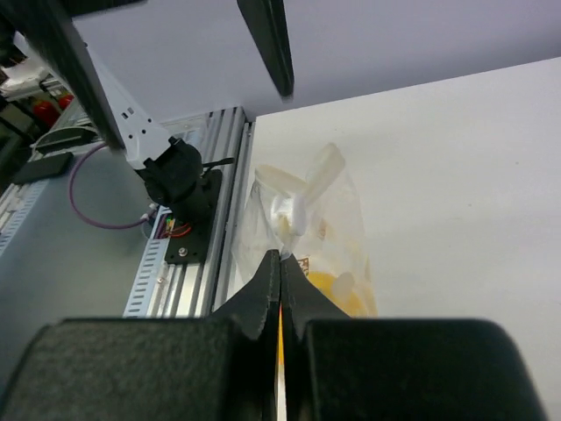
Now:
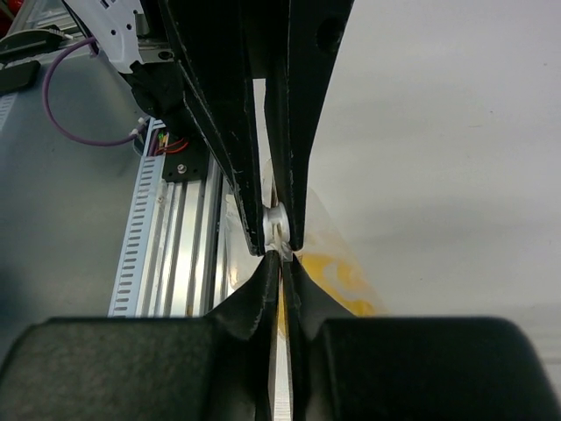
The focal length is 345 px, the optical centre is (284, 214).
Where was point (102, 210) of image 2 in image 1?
[105, 288]
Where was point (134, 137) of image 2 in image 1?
[144, 220]
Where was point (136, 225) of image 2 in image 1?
[135, 305]
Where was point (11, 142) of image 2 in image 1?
[36, 222]
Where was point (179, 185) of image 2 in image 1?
[179, 267]
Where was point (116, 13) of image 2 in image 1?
[133, 122]
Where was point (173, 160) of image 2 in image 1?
[176, 243]
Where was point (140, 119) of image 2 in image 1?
[151, 205]
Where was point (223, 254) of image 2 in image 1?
hidden
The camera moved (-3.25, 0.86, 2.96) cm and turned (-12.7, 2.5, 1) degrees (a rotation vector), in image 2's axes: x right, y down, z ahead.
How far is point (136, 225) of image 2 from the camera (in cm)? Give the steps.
Same point in image 1: (135, 305)
Lens distortion: small
Without the rotation = (135, 305) rotated by (12.7, -2.5, -1) degrees = (123, 230)
Disparity in x = 123 - 136 = -13 px
Pixels from centre = 123 - 284 = -161 px
Depth = (focal length * move right - pixels from centre * move ahead) / disparity = (345 * (-3.25) - (-161) * 2.96) / (-13) = (-1121.25 - (-476.56)) / (-13) = -644.69 / (-13) = 49.6 cm
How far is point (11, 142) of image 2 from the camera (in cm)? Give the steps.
Same point in image 1: (36, 222)
Lens distortion: small
Without the rotation = (36, 222) rotated by (12.7, -2.5, -1) degrees = (7, 148)
Disparity in y = 148 - 142 = 6 px, too small to triangulate
Estimated depth ≈ 64.2 cm
